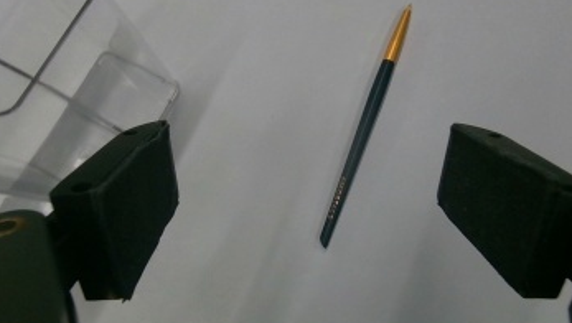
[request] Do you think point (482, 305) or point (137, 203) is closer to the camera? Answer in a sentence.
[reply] Comparing point (482, 305) and point (137, 203), the smaller distance from the camera belongs to point (137, 203).
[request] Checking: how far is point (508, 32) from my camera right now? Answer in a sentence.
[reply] Looking through the camera, point (508, 32) is about 20.9 centimetres away.
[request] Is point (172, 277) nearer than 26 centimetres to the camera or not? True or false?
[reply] True.
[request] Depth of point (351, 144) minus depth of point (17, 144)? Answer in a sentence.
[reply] Along the optical axis, point (351, 144) is offset behind point (17, 144) by 7.2 centimetres.
